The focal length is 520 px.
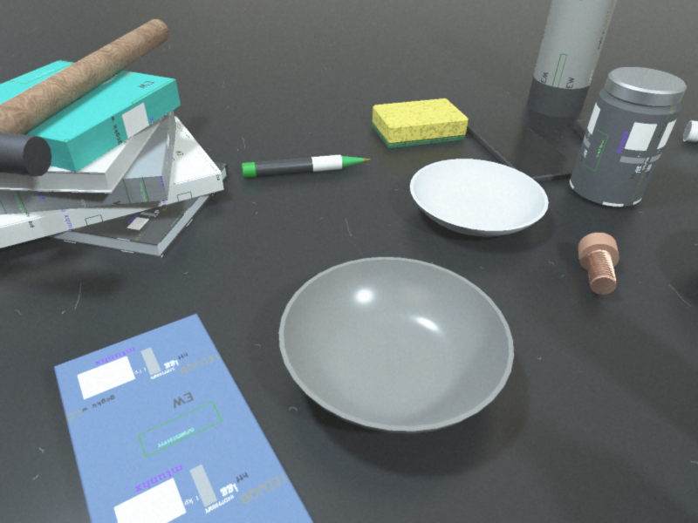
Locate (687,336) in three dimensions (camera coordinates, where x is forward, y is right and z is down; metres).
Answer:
(0.398, 0.260, 0.058)

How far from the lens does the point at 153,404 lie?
297mm

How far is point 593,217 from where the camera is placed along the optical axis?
20.63 inches

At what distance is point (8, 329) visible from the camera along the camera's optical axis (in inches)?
15.26

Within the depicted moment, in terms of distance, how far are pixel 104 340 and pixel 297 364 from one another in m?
0.155

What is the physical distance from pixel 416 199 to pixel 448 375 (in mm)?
192

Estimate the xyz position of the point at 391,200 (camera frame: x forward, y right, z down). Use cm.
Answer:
(54.1, 4.4, -6.4)

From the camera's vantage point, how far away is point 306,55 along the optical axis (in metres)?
0.898

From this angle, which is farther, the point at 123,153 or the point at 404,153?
the point at 404,153

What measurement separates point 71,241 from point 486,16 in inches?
39.59

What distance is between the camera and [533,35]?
40.39 inches

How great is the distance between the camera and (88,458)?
27.1 centimetres

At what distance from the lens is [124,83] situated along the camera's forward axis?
489 millimetres

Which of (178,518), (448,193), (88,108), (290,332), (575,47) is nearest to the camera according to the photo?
(178,518)

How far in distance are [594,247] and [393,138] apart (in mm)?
275

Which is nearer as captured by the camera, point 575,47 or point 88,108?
point 88,108

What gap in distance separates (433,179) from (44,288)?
1.225ft

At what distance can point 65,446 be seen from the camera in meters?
0.315

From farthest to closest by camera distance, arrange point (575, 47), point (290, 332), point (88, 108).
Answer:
point (575, 47), point (88, 108), point (290, 332)

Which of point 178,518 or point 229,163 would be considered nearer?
point 178,518

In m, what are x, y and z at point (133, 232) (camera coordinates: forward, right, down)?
(0.462, -0.192, -0.026)

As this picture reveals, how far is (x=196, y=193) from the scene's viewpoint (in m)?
0.508

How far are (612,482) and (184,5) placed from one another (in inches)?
47.44
